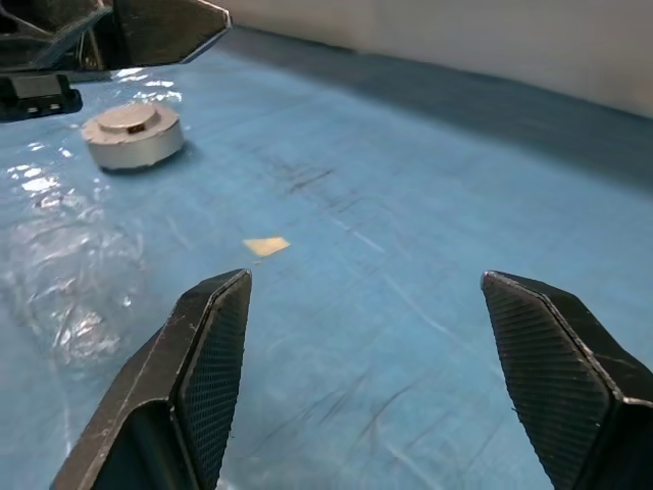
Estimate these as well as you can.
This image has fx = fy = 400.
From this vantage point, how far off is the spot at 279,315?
About 24.9 centimeters.

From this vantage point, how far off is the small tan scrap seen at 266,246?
About 30.4 centimeters.

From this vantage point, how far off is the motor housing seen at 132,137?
About 38.8 centimeters.

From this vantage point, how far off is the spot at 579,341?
About 6.9 centimeters.

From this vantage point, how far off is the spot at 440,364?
About 21.9 centimeters.

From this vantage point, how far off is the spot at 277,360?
About 22.3 centimeters.

